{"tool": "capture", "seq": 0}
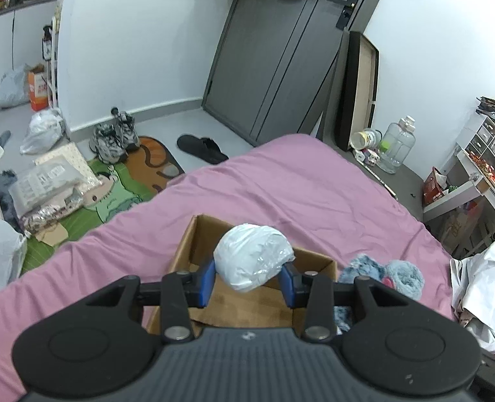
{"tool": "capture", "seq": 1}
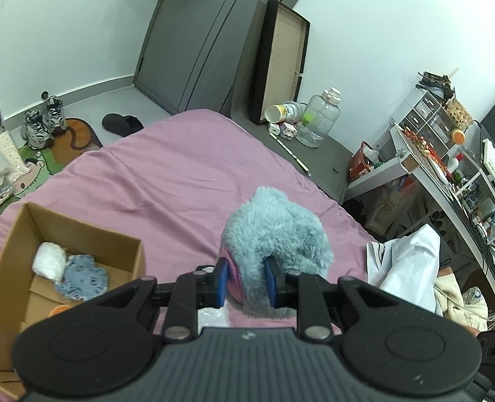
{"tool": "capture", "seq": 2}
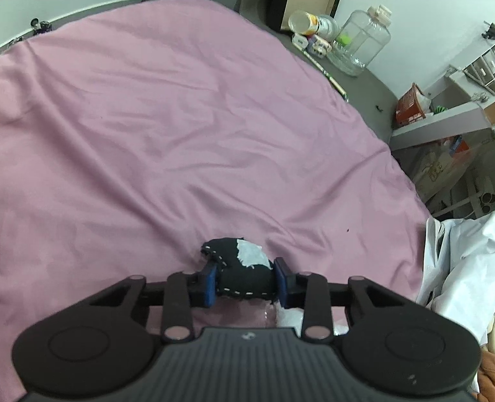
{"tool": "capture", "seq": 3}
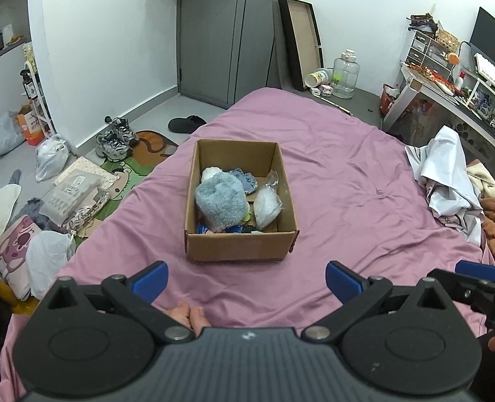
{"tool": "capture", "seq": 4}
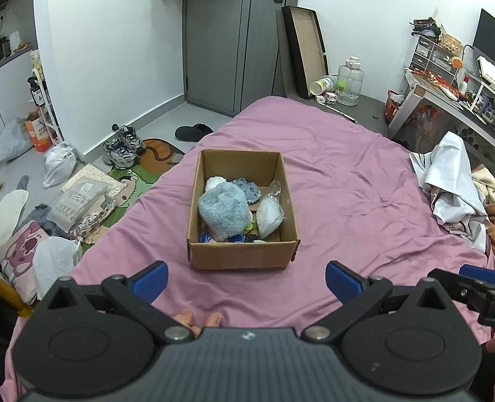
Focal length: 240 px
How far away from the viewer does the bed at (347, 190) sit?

It's 52.0 centimetres away.

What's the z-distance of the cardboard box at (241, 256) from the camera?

34.5 centimetres from the camera.

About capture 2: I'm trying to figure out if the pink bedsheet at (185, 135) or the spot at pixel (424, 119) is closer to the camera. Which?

That's the pink bedsheet at (185, 135).

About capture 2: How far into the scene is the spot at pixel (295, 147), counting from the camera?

That's 24.0 centimetres.

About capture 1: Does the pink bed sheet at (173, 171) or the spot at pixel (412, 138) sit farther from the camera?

The spot at pixel (412, 138) is the farther one.

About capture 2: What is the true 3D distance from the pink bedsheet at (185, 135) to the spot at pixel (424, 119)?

Roughly 49.8 centimetres in a straight line.

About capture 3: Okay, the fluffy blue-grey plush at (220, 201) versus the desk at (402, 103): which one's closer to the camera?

That's the fluffy blue-grey plush.

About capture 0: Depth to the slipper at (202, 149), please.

The camera is 114.2 centimetres from the slipper at (202, 149).

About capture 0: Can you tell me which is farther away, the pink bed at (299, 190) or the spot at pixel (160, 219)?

The pink bed at (299, 190), by depth.

